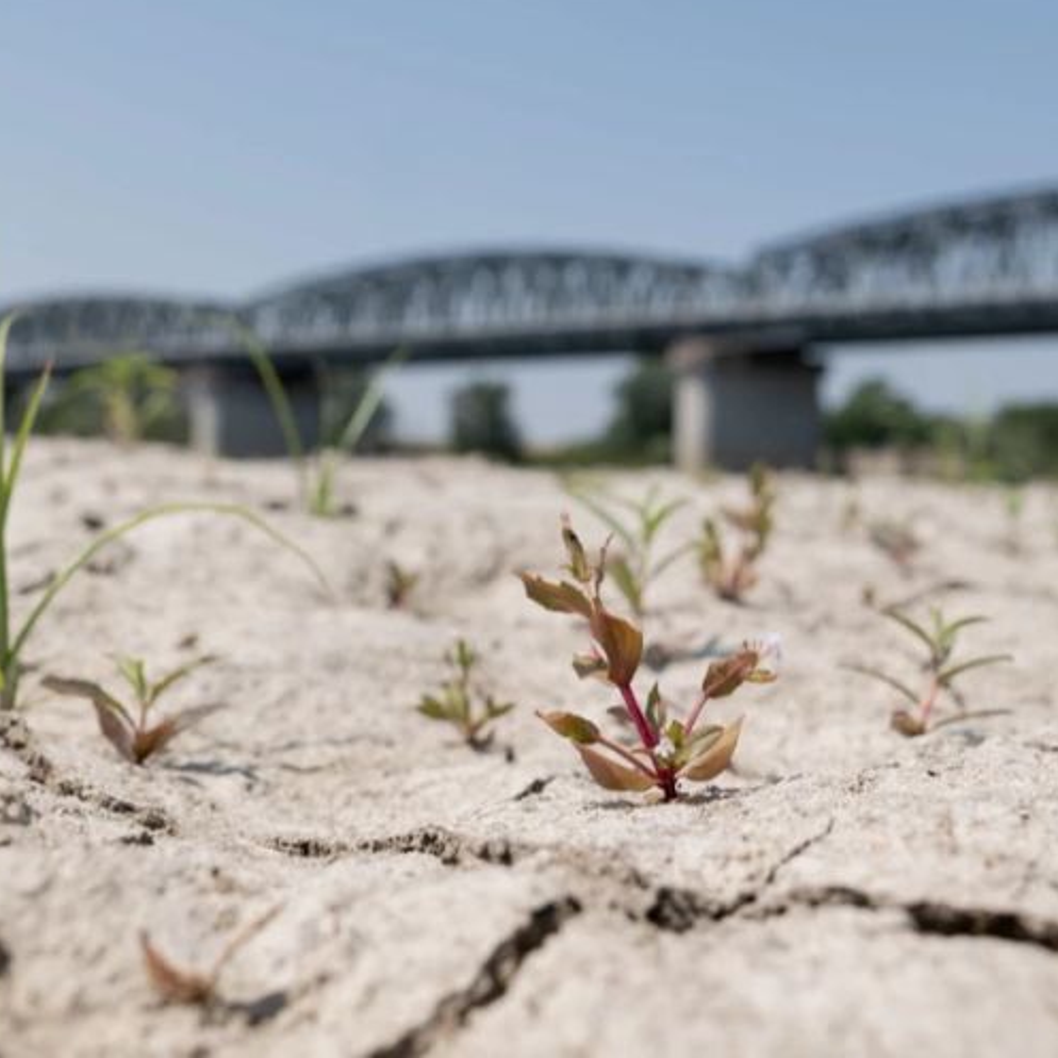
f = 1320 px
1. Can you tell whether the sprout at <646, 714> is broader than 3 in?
nope
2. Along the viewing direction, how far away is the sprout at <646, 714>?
11.7 in
